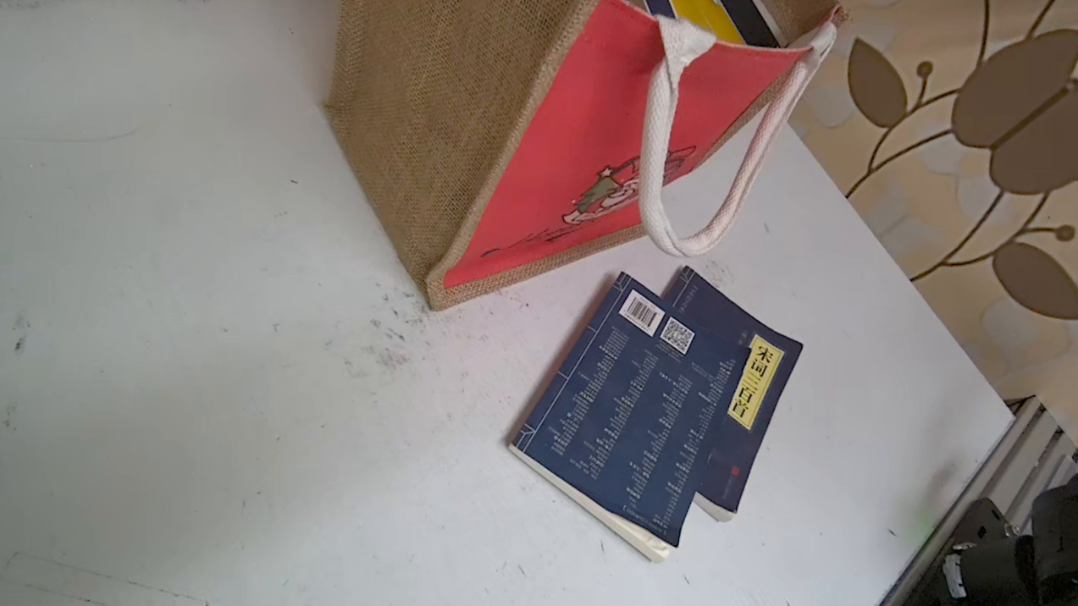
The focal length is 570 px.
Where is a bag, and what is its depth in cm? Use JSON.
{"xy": [581, 134], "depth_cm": 32.3}
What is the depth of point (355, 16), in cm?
38.0
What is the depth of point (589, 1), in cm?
24.5
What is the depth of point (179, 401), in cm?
33.2
